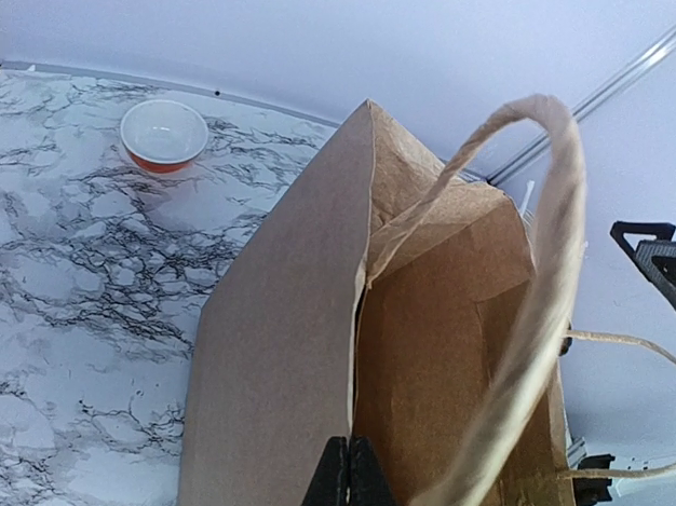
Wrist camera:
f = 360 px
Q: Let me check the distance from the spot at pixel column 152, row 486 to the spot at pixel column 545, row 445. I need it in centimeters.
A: 34.0 cm
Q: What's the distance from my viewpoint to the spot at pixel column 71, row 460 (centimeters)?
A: 24.5 cm
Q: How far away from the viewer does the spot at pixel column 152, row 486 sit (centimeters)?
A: 27.4 cm
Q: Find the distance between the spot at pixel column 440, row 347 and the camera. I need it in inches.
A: 9.0 in
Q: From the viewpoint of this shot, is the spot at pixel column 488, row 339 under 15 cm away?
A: no
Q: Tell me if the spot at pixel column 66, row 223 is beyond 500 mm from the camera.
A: no
